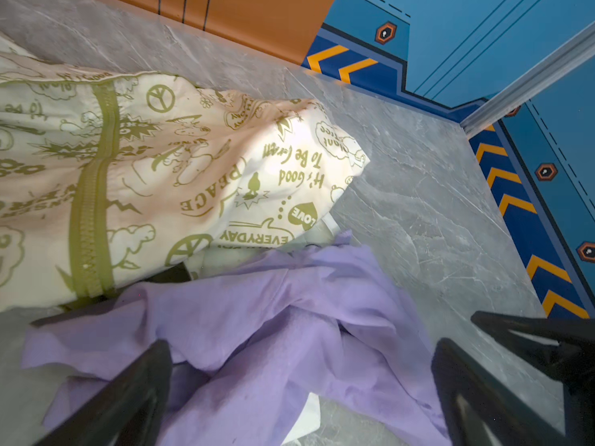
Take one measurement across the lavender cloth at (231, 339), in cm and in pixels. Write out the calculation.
Real size ≈ 34.9 cm
Opposite edges: (26, 339), (428, 339)
Apparent size = 428 − 26 = 402 px
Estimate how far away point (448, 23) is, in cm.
56.2
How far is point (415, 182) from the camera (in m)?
0.585
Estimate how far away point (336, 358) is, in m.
0.256
